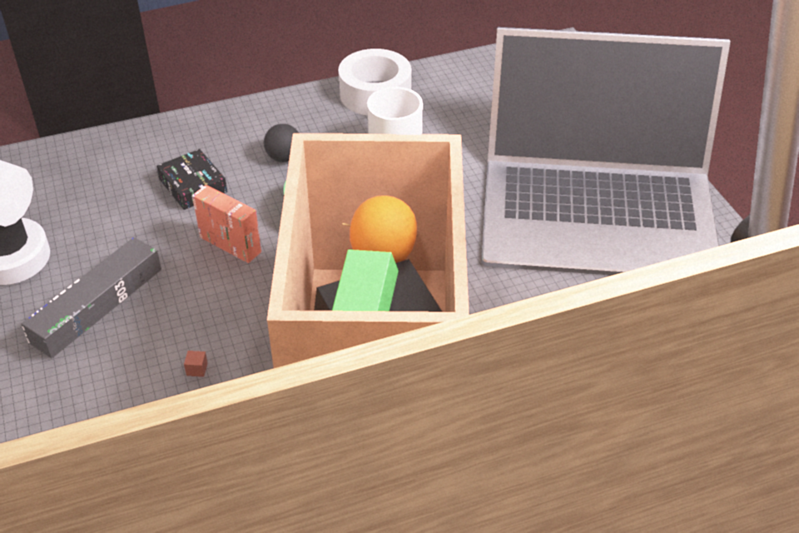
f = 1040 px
Operator: How far does the camera sit from the ball at (280, 141)?
Robot: 5.0 ft.
Operator: Please determine how far apart the cube at (196, 363) and the ball at (280, 141) are.
Robot: 1.3 ft.
Operator: How far does the camera sit from the laptop at (600, 150)?
Robot: 5.0 ft.
